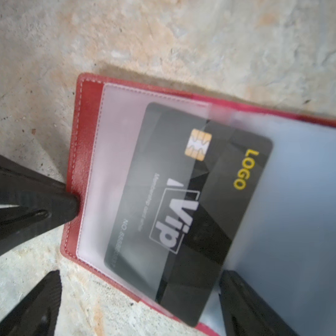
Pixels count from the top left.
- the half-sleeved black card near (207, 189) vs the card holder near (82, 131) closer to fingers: half-sleeved black card
